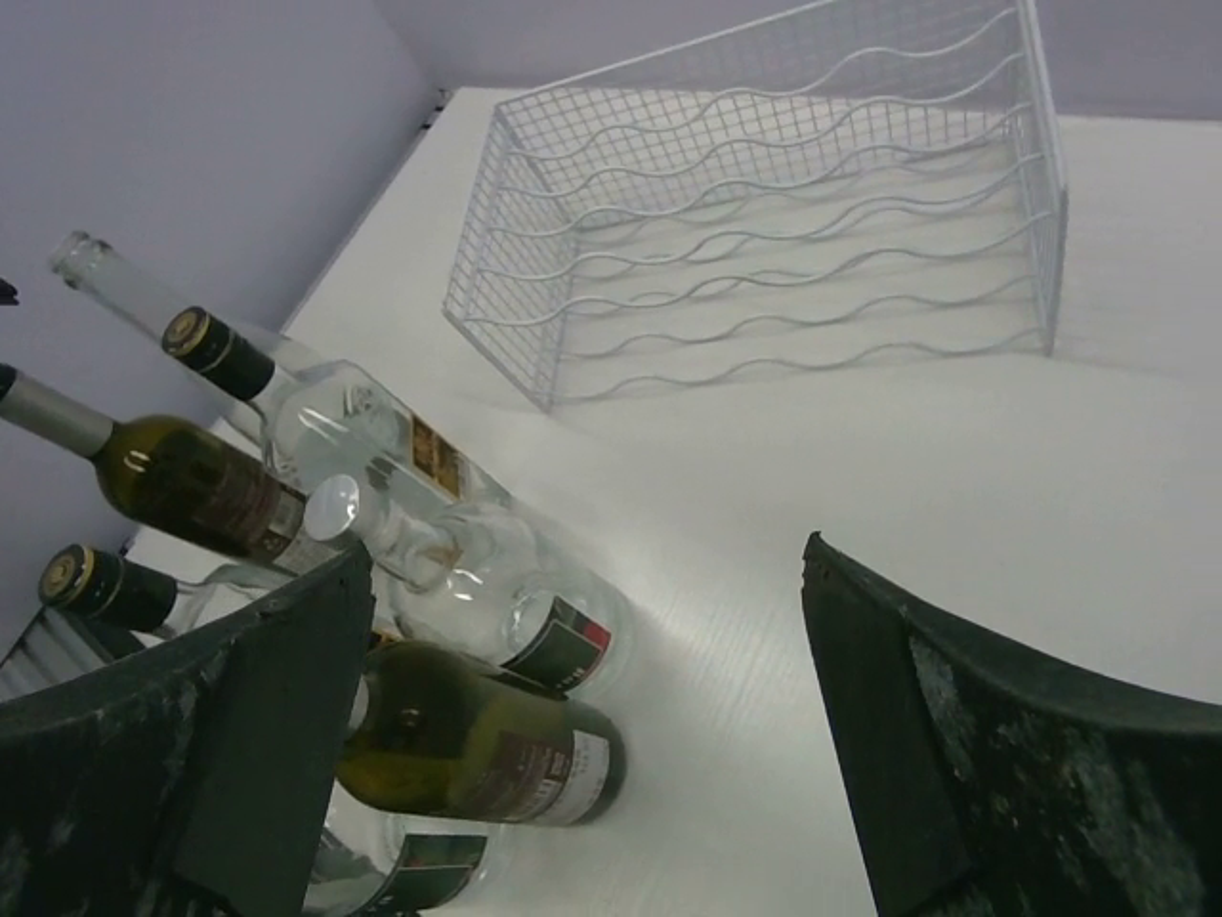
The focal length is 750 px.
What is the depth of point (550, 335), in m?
0.654
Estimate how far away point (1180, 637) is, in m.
0.382
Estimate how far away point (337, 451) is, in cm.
42.6
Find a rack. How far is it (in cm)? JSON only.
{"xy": [821, 186], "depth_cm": 60.6}
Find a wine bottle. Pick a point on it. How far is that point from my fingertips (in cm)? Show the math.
Where the fingertips would meet: pixel (585, 562), depth ≈ 14.9 cm
Wine bottle: pixel (447, 740), depth ≈ 31.5 cm
Ahead = object depth - fingertip depth = 31.5 - 14.9 = 16.6 cm
Right of the fingertips ≈ -6.5 cm
Down from the fingertips ≈ 9.7 cm
Straight-line distance = sqrt(ahead^2 + right^2 + down^2) = sqrt(16.6^2 + (-6.5)^2 + 9.7^2) = 20.3 cm
